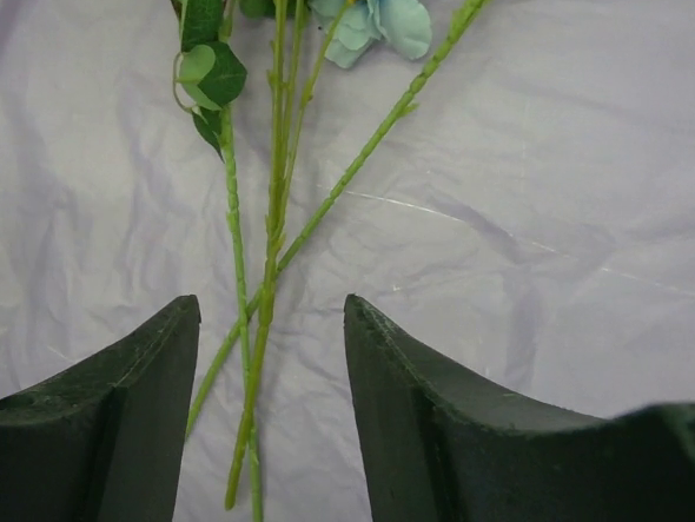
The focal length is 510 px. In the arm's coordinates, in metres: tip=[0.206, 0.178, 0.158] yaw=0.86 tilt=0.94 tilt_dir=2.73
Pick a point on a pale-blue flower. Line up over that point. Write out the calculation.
Pale-blue flower: at (390, 15)
Spot straight below the gripper: (365, 309)
Offset right in the image ≈ 0.022 m
Offset up in the image ≈ 0.146 m
Image right, in the arm's axes = (cos(yaw), sin(yaw)) = (cos(0.86), sin(0.86)) = (0.652, 0.758)
Image up, in the arm's axes = (-sin(yaw), cos(yaw)) = (-0.758, 0.652)
Move = offset right × image right + offset up × image up = 0.022 × (0.652, 0.758) + 0.146 × (-0.758, 0.652) = (-0.096, 0.112) m
Target = tip + move = (0.206, 0.178) + (-0.096, 0.112) = (0.110, 0.290) m
Length of the move = √((-0.096)² + 0.112²) = 0.148 m
Lined up before moving (within 0.02 m)? 0.148 ≥ 0.02, so no
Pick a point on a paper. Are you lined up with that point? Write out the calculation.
Paper: at (543, 226)
Spot straight below the gripper: (365, 309)
Offset right in the image ≈ 0.090 m
Offset up in the image ≈ 0.043 m
Image right, in the arm's axes = (cos(yaw), sin(yaw)) = (cos(0.86), sin(0.86)) = (0.652, 0.758)
Image up, in the arm's axes = (-sin(yaw), cos(yaw)) = (-0.758, 0.652)
Move = offset right × image right + offset up × image up = 0.090 × (0.652, 0.758) + 0.043 × (-0.758, 0.652) = (0.026, 0.096) m
Target = tip + move = (0.206, 0.178) + (0.026, 0.096) = (0.232, 0.274) m
Length of the move = √(0.026² + 0.096²) = 0.099 m
Lined up (within 0.02 m)? 0.099 ≥ 0.02, so no
